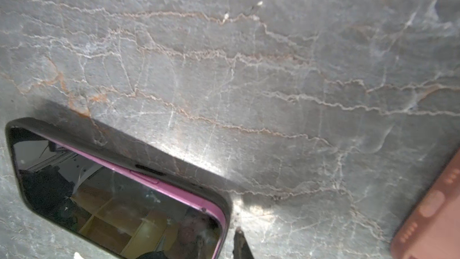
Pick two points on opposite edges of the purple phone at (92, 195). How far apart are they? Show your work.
Physical span: about 15.3 cm
Endpoints: (12, 162), (220, 248)
Span in pixels = sqrt((220 - 12)^2 + (248 - 162)^2) = 225 px
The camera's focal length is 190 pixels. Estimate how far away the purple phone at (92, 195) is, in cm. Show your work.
Distance from the camera = focal length * physical span / span in pixels = 190 * 15.3 / 225 = 12.9 cm
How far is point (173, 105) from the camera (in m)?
0.11
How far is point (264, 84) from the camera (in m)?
0.09
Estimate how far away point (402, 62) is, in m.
0.08
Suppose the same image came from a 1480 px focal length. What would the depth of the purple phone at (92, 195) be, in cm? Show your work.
Distance from the camera = focal length * physical span / span in pixels = 1480 * 15.3 / 225 = 100.6 cm
